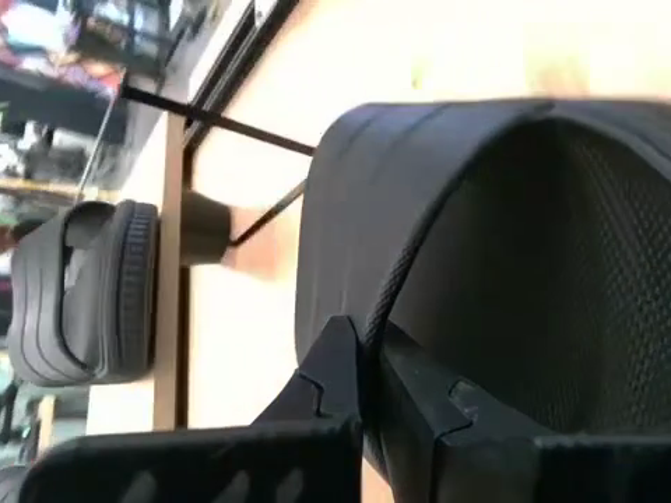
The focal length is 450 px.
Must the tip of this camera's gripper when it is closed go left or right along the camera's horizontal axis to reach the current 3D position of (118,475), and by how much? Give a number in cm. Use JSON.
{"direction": "left", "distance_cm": 2.5}

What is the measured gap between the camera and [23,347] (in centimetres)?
28.3

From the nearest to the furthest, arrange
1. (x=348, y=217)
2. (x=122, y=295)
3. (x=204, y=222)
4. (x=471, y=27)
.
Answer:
1. (x=348, y=217)
2. (x=122, y=295)
3. (x=471, y=27)
4. (x=204, y=222)

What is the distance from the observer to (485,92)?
0.908 ft

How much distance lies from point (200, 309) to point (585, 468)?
0.620m

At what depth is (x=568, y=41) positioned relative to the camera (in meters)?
0.238

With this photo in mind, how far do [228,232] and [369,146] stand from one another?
0.459 m

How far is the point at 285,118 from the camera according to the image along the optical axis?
50.0cm

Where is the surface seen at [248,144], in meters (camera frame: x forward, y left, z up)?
(0.578, 0.112, 0.137)

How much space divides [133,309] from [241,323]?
0.253 metres

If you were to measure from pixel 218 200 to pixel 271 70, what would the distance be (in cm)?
18.9

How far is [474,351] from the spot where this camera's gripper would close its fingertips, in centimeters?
5.2

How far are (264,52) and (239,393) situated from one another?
42.1cm

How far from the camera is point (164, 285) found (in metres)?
0.281

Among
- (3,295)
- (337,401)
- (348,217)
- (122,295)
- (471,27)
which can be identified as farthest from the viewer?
(3,295)

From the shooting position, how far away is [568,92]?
0.766ft

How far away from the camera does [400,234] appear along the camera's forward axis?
3.74 inches

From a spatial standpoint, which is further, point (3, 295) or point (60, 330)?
point (3, 295)

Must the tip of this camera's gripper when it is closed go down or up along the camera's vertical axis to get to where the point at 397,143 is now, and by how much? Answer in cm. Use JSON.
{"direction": "up", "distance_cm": 4.7}

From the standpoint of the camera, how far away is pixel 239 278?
527mm

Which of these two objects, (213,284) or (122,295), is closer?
(122,295)

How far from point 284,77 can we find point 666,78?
1.320 ft

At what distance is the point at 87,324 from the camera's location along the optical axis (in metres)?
0.255

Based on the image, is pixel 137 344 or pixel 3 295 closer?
pixel 137 344

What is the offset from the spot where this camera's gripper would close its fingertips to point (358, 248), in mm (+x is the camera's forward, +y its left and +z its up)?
(2, 2, 21)

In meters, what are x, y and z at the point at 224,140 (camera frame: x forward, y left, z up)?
(0.659, 0.163, 0.162)

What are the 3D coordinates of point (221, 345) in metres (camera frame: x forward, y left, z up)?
(0.537, 0.137, -0.113)
